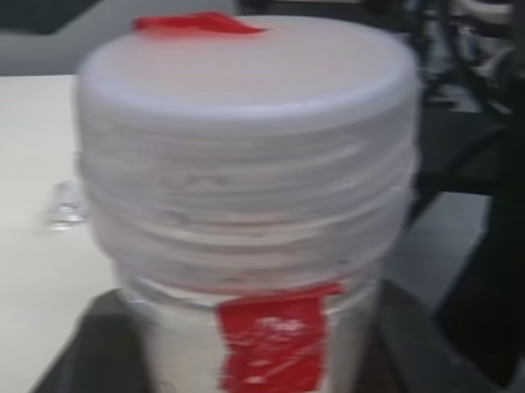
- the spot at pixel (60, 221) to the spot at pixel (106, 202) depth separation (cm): 34
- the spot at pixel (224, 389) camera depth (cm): 6
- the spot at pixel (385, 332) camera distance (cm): 7
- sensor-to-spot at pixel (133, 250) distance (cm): 6
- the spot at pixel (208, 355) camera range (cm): 6
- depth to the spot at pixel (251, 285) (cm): 6
